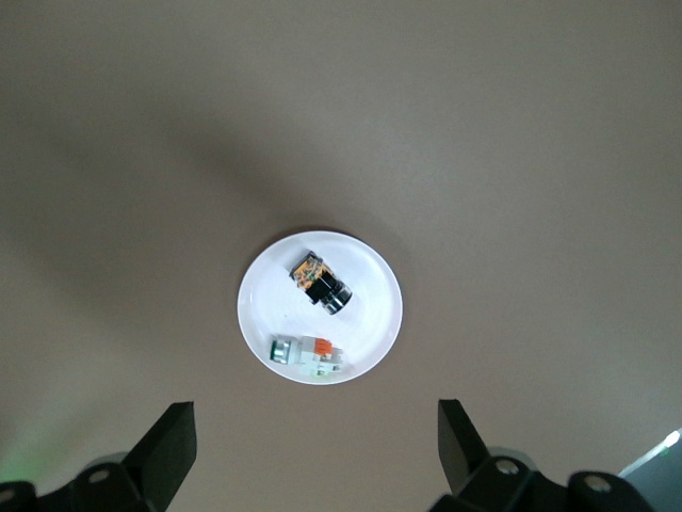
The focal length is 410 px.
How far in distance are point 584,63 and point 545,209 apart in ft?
0.496

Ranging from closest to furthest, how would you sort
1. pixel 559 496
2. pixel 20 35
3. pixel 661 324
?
pixel 559 496, pixel 20 35, pixel 661 324

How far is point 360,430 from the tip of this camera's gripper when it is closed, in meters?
0.395

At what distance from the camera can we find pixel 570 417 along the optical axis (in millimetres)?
525

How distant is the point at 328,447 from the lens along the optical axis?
0.530m

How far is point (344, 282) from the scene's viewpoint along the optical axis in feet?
1.533

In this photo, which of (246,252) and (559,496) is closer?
(559,496)

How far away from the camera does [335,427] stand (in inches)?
20.56

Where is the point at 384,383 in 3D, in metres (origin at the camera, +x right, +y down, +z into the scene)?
(0.050, 0.155, 0.507)

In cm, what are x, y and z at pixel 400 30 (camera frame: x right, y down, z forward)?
(5.6, -22.4, 40.5)

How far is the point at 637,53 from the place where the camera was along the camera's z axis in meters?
0.414

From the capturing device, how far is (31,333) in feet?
1.577

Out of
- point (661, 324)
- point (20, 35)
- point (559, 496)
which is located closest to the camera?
point (559, 496)

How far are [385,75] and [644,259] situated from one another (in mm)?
361

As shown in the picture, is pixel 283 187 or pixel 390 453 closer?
pixel 283 187

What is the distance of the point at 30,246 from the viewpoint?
0.454 metres

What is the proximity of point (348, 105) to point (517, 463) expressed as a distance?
0.383 m

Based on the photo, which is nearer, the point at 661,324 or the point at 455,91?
the point at 455,91

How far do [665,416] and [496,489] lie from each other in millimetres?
593

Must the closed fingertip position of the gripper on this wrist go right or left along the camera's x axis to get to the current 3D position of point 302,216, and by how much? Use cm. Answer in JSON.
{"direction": "left", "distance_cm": 3.4}

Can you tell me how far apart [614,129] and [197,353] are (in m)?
0.528

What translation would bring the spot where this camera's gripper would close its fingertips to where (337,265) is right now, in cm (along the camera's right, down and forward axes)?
(0.4, -5.1, 29.8)

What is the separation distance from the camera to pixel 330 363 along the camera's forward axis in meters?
0.463

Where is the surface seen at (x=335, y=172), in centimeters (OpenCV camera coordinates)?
(-0.9, -9.1, 44.0)

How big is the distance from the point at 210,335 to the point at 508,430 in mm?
395

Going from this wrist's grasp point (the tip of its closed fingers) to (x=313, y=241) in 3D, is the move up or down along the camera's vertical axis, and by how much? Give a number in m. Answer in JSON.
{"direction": "up", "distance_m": 0.077}

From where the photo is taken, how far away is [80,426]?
20.28 inches
